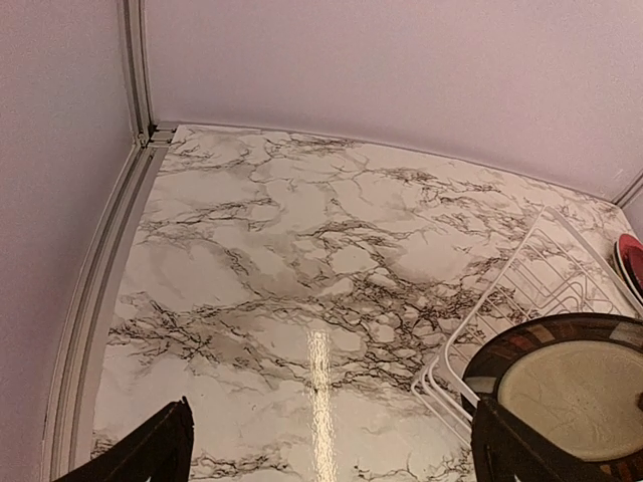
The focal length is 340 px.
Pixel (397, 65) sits 46 centimetres from the camera.
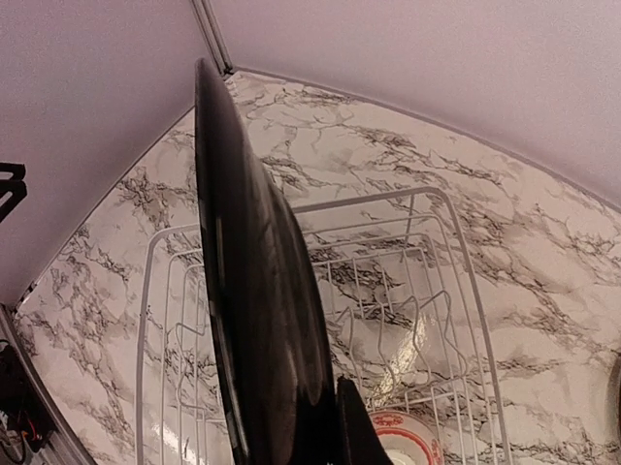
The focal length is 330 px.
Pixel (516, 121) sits 41 centimetres from the camera.
